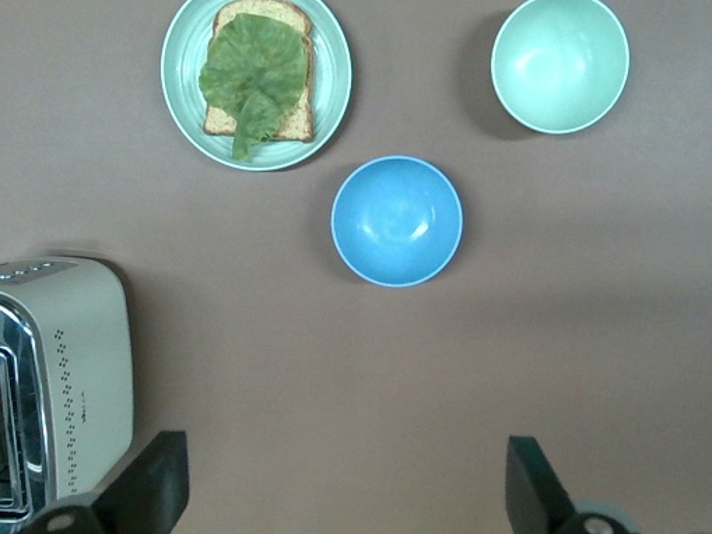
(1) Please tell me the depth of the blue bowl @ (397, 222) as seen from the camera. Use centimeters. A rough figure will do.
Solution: 59
